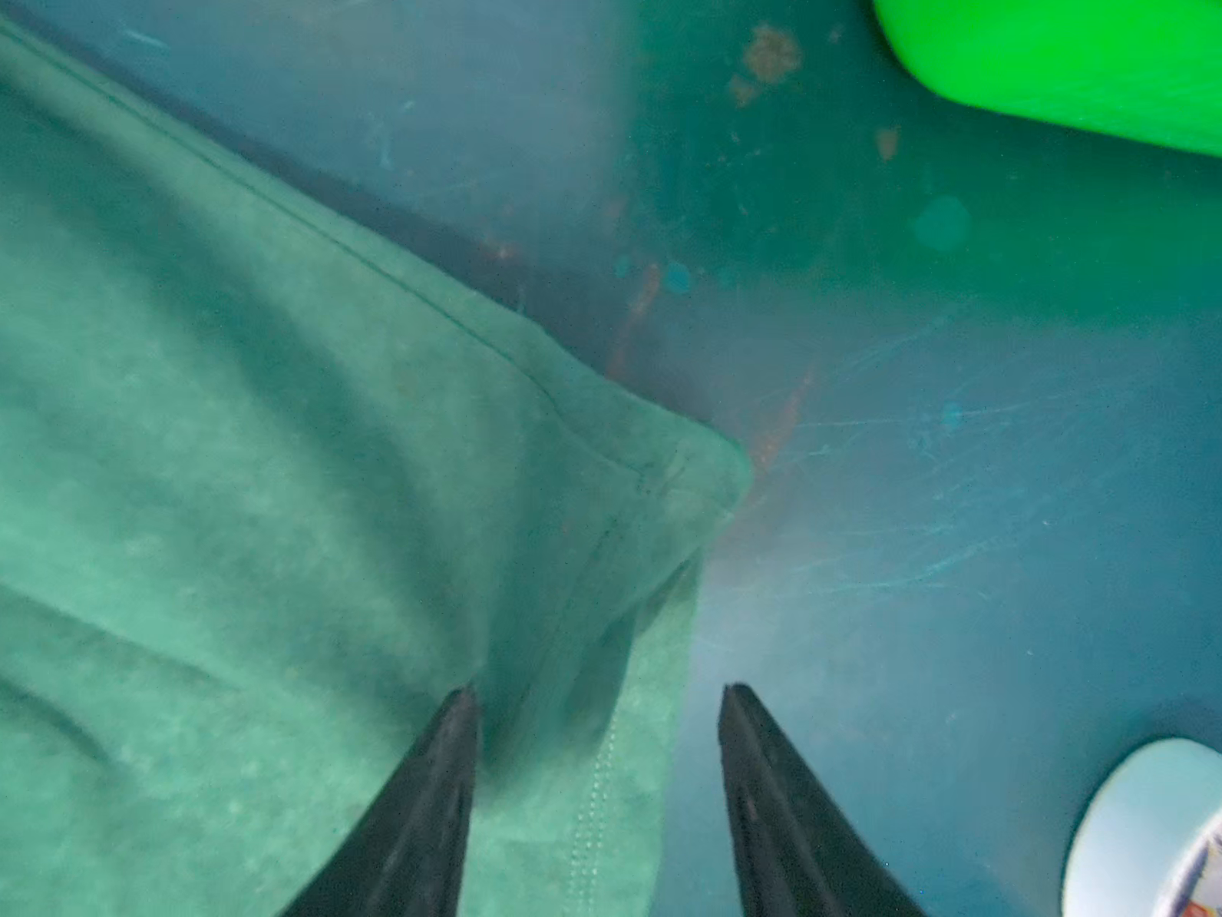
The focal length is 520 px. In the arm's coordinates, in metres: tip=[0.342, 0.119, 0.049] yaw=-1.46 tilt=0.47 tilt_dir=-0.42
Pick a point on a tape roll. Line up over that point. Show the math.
Tape roll: pixel (1194, 842)
Going straight down, the gripper lands at: (548, 634)
Offset right in the picture ≈ 0.209 m
Offset up in the picture ≈ -0.081 m
Picture right, in the arm's axes = (cos(yaw), sin(yaw)) = (cos(-1.46), sin(-1.46)) = (0.111, -0.994)
Picture up, in the arm's axes = (-sin(yaw), cos(yaw)) = (0.994, 0.111)
Move = offset right * picture right + offset up * picture up = 0.209 * (0.111, -0.994) + (-0.081) * (0.994, 0.111) = (-0.057, -0.217) m
Goal = tip + move = (0.342, 0.119) + (-0.057, -0.217) = (0.285, -0.098) m
Distance to move = sqrt((-0.057)^2 + (-0.217)^2) = 0.224 m
Lined up before moving (within 0.02 m)? 0.224 >= 0.02, so no
